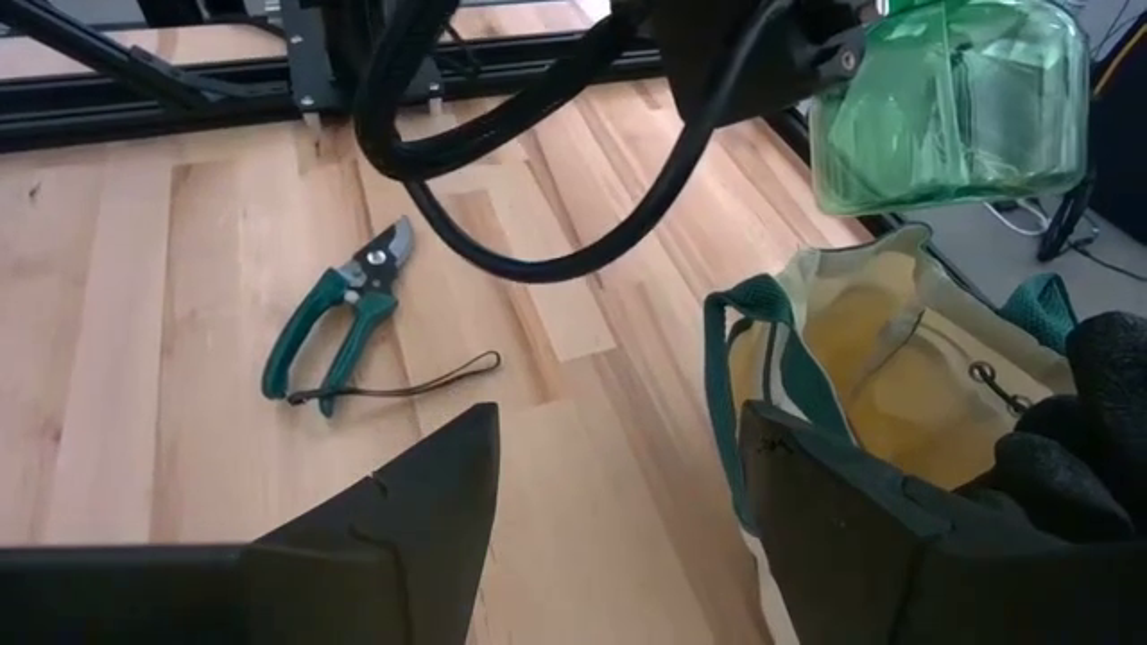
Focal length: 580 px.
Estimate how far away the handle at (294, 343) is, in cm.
36.8
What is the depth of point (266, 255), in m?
0.410
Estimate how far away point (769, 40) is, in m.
0.156
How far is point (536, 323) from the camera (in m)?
0.393
